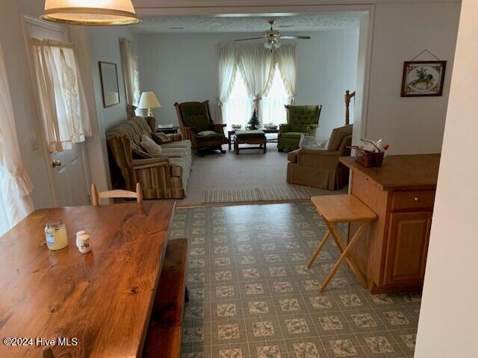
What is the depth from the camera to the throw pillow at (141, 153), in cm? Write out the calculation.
Opposite edges: (131, 152), (152, 157)
Real span across the line of sight ≈ 29.1 cm
Span in the image = √((152 - 131)² + (157 - 152)²) = 22 px
Focal length ≈ 350 px
Distance = focal length · real span / span in the image = 350 · 29.1 / 22 = 463.0 cm
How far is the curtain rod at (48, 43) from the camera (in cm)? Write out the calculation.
Opposite edges: (29, 41), (71, 44)
Real span across the line of sight ≈ 36.1 cm
Span in the image = √((71 - 29)² + (44 - 41)²) = 42 px
Distance = focal length · real span / span in the image = 350 · 36.1 / 42 = 300.8 cm
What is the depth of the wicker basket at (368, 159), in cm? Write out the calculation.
Opposite edges: (355, 157), (383, 160)
Real span across the line of sight ≈ 21.4 cm
Span in the image = √((383 - 355)² + (160 - 157)²) = 28 px
Distance = focal length · real span / span in the image = 350 · 21.4 / 28 = 267.5 cm
